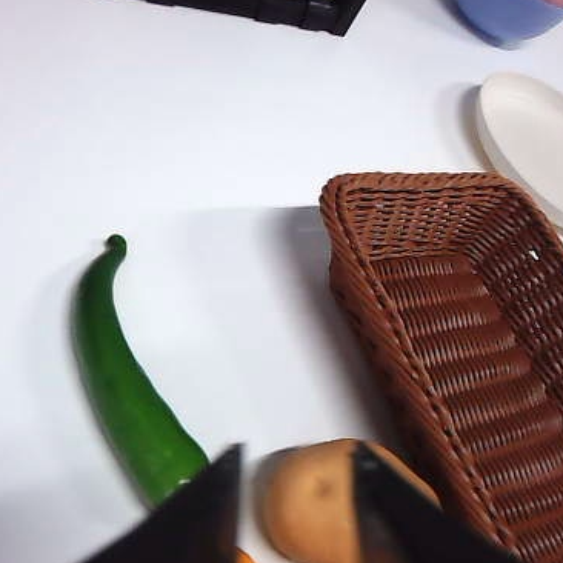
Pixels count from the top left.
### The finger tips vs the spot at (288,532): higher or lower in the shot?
Higher

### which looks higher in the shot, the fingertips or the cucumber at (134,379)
The cucumber at (134,379)

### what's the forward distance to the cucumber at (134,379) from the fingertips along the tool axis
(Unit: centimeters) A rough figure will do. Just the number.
18

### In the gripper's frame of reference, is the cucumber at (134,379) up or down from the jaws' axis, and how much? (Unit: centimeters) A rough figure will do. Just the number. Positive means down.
6

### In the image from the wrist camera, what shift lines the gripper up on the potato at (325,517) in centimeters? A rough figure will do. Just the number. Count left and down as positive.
(-1, 12)

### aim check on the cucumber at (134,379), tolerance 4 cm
No

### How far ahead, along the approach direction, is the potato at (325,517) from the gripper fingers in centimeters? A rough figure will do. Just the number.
14

